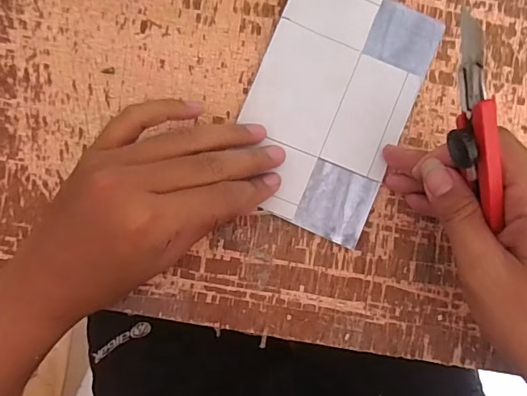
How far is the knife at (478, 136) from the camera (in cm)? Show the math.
Edges: (471, 14), (492, 232)
Real size across the line of sight ≈ 11.0 cm
Size in pixels = √((492 − 471)² + (232 − 14)²) = 219 px
Focal length ≈ 450 px
Depth = focal length × real size / size in pixels = 450 × 11.0 / 219 = 22.6 cm
